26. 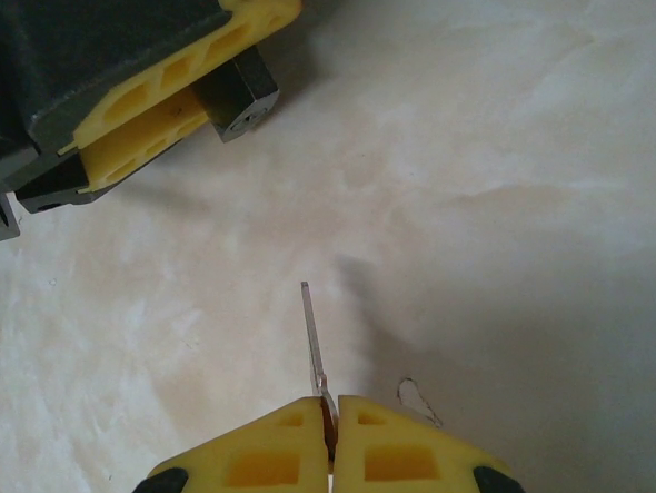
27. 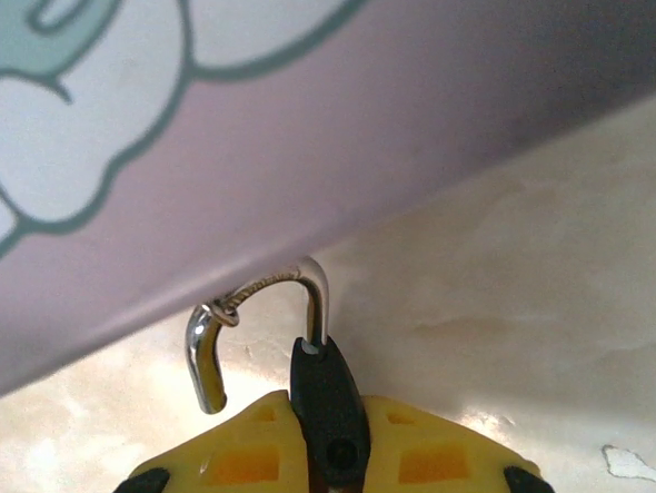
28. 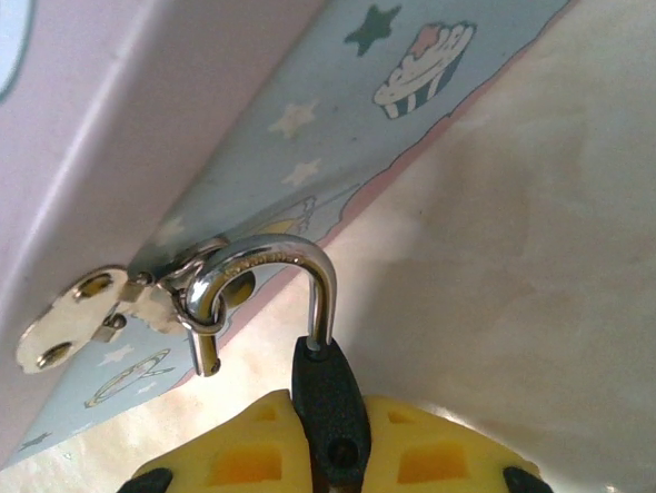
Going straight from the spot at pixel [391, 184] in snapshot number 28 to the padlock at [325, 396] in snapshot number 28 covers 48 mm.
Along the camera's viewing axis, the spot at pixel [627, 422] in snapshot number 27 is 96 mm out.
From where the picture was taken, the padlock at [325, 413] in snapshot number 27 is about 79 mm away.
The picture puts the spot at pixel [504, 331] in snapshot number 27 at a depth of 98 mm.
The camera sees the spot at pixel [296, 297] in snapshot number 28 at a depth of 118 mm.
